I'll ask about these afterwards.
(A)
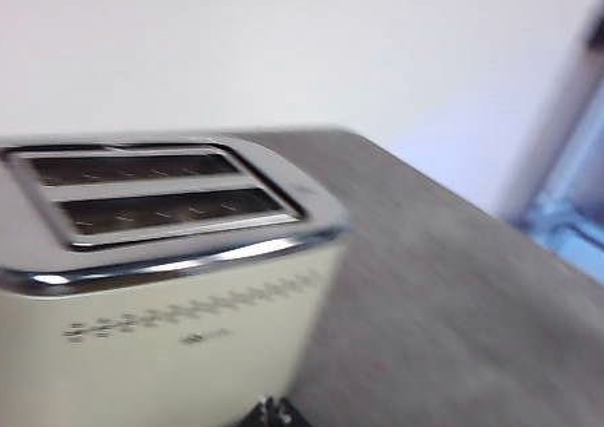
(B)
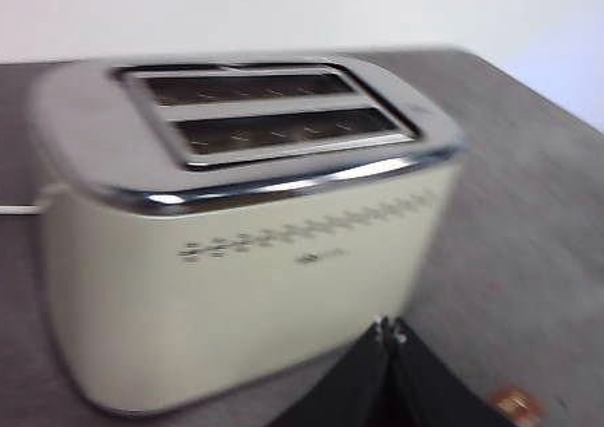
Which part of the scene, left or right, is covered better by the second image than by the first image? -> Left.
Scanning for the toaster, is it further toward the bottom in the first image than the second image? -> Yes.
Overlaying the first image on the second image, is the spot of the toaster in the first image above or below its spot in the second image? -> Below.
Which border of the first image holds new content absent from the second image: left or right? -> Right.
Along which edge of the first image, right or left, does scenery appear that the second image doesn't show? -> Right.
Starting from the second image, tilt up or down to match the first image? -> Up.
